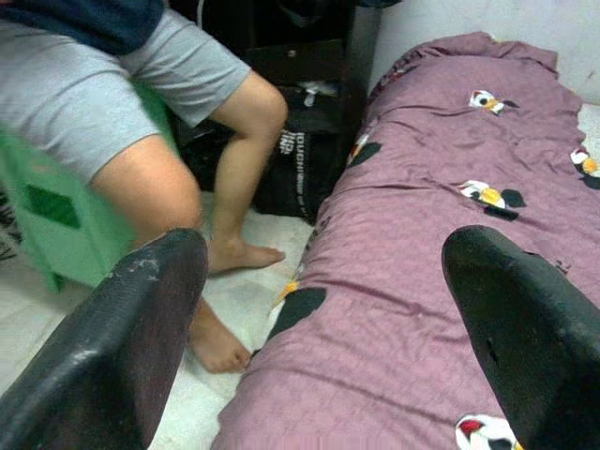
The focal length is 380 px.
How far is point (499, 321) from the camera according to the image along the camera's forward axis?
0.077m

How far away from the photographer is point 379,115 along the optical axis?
1.053 metres

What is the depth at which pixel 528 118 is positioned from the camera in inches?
40.01

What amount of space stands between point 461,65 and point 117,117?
3.296ft

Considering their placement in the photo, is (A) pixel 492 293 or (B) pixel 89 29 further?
(B) pixel 89 29

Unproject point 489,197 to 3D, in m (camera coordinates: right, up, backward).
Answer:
(0.366, 0.049, -0.733)

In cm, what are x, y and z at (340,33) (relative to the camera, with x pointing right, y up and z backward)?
(11.2, 51.2, -103.3)

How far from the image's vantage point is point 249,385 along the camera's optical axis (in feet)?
1.463

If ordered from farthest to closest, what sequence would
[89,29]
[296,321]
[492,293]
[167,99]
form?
[167,99] > [89,29] > [296,321] > [492,293]

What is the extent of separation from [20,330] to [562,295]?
3.911ft

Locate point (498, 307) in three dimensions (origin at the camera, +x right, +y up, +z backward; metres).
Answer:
(0.040, -0.017, -0.077)

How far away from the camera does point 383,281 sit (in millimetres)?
550

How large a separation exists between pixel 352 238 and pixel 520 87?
0.829m

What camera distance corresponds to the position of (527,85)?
110.0cm

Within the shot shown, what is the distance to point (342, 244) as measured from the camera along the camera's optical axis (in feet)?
2.062

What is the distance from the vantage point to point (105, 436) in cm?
5.8

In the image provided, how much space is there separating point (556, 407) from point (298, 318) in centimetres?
47.1

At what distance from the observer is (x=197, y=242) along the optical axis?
98 millimetres

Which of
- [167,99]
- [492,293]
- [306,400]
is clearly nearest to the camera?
[492,293]

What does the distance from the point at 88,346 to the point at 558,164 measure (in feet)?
3.255

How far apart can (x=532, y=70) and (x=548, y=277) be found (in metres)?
1.330

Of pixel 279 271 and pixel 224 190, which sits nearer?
pixel 224 190

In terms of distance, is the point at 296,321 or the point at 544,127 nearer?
the point at 296,321
